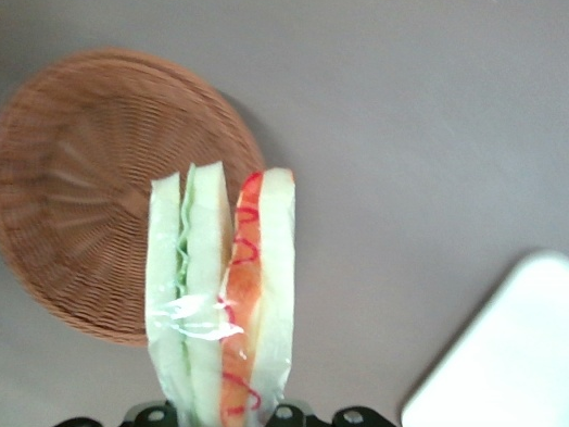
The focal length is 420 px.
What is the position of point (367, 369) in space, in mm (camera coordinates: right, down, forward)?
(96, 182, 482)

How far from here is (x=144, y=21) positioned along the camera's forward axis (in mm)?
419

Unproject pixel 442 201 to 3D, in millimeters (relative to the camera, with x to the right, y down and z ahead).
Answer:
(162, -12, 436)

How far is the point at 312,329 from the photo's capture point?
476 millimetres

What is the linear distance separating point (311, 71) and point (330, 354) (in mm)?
310

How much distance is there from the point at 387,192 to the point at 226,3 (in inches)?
9.55

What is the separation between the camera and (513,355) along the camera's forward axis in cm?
46.3

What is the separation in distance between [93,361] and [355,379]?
1.057 ft

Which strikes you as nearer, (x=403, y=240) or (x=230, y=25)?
(x=230, y=25)

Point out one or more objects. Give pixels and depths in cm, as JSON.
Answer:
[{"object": "basket", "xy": [105, 186], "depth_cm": 44.6}, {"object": "sandwich", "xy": [219, 327], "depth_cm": 11.7}]

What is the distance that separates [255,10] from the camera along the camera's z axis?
41.0 cm

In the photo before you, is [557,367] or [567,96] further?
[557,367]

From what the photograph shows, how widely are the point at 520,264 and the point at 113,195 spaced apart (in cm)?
43.7

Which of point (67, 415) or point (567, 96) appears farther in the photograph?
point (67, 415)

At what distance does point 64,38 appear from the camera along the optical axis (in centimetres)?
42.9

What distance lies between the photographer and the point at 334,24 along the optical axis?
40.7cm

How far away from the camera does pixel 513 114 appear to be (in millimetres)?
412

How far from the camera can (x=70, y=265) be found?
1.533ft
